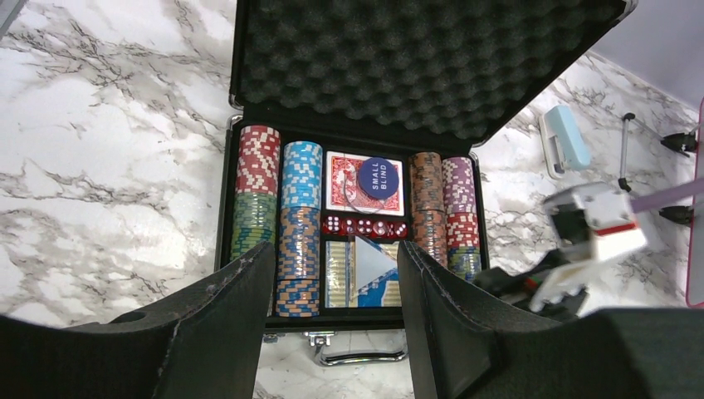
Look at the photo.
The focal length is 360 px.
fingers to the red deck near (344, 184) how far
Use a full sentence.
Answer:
The distance separating the red deck near (344, 184) from the fingertips is 241 mm.
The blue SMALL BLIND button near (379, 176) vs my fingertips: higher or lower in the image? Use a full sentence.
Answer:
The blue SMALL BLIND button near (379, 176) is higher in the image.
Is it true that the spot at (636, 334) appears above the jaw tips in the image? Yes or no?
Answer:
No.
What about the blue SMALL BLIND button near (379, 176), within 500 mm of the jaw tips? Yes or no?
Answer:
Yes.
